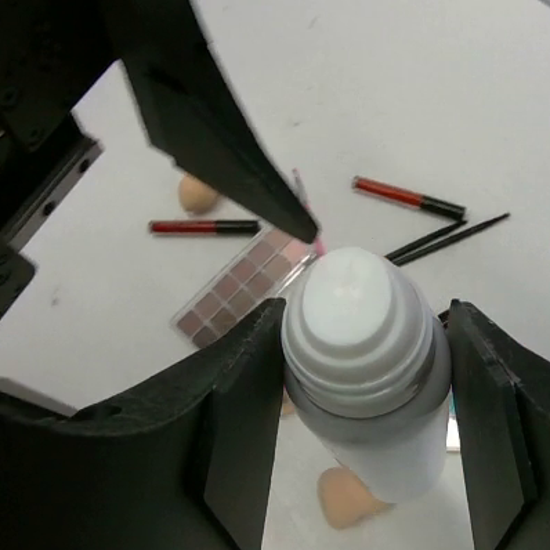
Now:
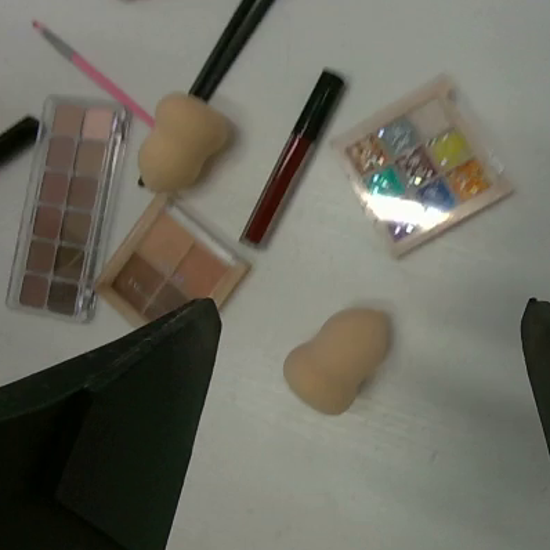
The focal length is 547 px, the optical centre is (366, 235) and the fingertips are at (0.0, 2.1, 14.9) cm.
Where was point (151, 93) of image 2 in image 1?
[339, 246]
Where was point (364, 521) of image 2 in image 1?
out of view
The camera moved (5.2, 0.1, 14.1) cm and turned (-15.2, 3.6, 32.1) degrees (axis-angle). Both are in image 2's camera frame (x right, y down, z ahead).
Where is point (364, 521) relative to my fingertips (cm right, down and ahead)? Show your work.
Match in image 1: out of view, so can't triangulate
Estimated depth ~ 27.7 cm
Right of the camera = (x - centre x) * depth / focal length = (364 - 366) * 27.7 / 547 = -0.1 cm
Down from the camera = (y - centre y) * depth / focal length = (521 - 235) * 27.7 / 547 = 14.5 cm
From the fingertips = (right, down, depth) - fingertips = (-0.1, 14.5, 27.7) - (0.0, 2.1, 14.9) = (-0.1, 12.4, 12.8) cm
Between the fingers? no
